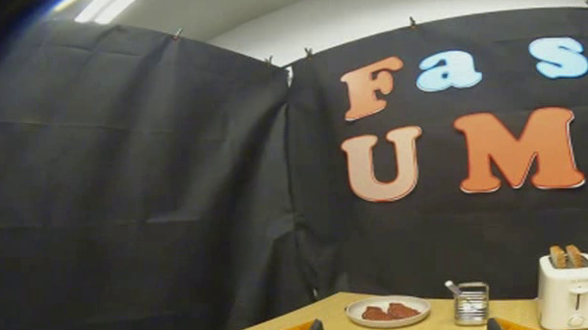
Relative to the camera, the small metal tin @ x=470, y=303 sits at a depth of 0.552 m.
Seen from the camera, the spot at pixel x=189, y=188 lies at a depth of 1.191 m.
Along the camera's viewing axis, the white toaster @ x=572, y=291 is 0.349 m out.
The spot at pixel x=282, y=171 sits 1.474 m from the camera.
